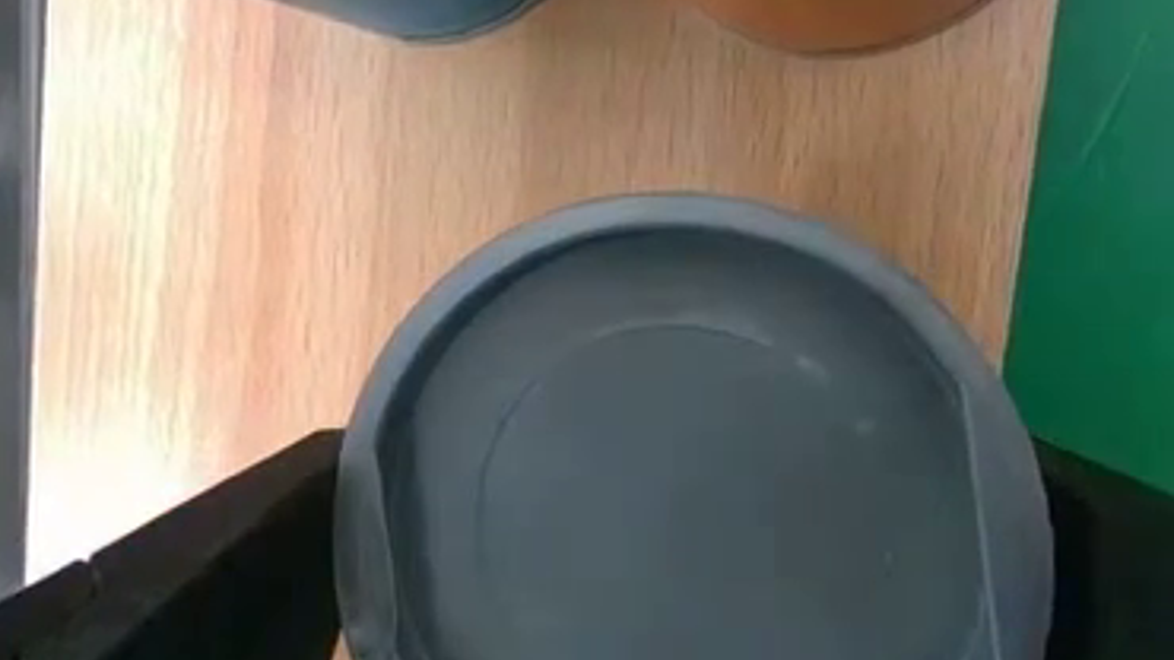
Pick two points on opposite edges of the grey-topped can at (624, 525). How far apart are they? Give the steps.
Real span ≈ 6.3 cm
Endpoints: (334, 525), (1048, 525)
Apparent span = 1048 − 334 = 714 px
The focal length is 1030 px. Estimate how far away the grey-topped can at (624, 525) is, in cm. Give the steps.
Distance from the camera = focal length × real span / apparent span = 1030 × 6.3 / 714 = 9.1 cm
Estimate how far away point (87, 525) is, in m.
0.227
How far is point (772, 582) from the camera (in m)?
0.095
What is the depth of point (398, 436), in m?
0.098
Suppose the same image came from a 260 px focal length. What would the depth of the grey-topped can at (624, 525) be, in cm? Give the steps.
Distance from the camera = focal length × real span / apparent span = 260 × 6.3 / 714 = 2.3 cm
